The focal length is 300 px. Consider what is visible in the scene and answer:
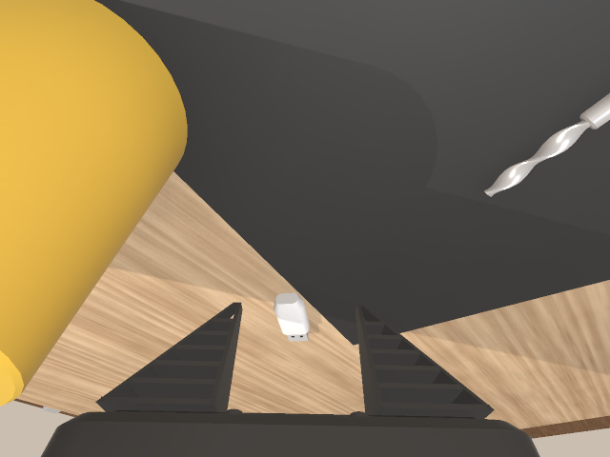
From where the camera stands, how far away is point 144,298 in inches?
6.88

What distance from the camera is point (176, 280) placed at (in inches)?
6.39

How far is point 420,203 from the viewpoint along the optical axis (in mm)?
121

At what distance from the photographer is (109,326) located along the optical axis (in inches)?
7.75

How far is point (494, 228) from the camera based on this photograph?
12.9cm

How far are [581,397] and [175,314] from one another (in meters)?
0.32

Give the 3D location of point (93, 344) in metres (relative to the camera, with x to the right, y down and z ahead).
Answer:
(-0.149, 0.082, 0.214)

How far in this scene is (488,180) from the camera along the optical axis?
0.371 ft

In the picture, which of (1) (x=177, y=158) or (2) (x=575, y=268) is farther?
(2) (x=575, y=268)

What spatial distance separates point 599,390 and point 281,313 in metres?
0.27

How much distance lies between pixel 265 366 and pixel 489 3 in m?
0.23

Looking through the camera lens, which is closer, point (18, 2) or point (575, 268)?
point (18, 2)

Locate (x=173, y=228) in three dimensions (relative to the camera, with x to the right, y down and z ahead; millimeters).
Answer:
(-59, 0, 137)

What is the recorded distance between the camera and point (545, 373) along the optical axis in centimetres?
22.0

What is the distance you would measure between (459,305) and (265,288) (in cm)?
10.6

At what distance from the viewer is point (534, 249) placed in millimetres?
136

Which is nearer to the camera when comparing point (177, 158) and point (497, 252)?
point (177, 158)
